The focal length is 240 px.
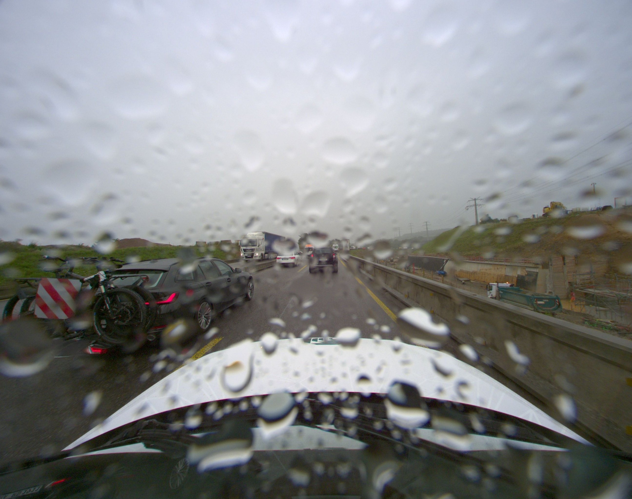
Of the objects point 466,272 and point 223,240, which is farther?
point 466,272

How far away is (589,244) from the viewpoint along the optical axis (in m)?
42.7

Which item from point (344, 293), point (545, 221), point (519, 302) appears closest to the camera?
point (344, 293)

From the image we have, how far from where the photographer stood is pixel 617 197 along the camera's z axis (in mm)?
58904

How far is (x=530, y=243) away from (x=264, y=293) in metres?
66.8

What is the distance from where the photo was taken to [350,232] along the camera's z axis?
42775 mm

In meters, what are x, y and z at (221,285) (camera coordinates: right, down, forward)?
(-2.25, 0.85, 5.37)

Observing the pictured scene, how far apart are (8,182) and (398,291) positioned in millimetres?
7915

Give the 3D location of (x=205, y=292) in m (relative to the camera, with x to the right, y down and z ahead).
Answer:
(-2.23, 0.85, 4.59)

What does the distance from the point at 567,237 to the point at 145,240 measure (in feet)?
272

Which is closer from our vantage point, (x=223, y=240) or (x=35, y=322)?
(x=35, y=322)

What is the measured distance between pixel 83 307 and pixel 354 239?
40.9m

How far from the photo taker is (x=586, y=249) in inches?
1672

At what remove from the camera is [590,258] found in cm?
4121

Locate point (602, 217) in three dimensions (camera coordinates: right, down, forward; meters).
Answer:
(54.74, -5.85, 45.96)

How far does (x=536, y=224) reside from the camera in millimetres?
59727

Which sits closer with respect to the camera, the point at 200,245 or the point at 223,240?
the point at 200,245

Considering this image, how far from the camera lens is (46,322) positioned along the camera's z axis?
274cm

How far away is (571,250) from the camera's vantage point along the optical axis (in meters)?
43.0

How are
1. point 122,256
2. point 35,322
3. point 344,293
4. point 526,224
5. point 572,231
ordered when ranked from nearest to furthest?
1. point 35,322
2. point 344,293
3. point 122,256
4. point 572,231
5. point 526,224

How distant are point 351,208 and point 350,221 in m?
2.37

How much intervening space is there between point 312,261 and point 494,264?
57866 mm

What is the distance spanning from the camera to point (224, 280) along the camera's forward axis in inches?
219
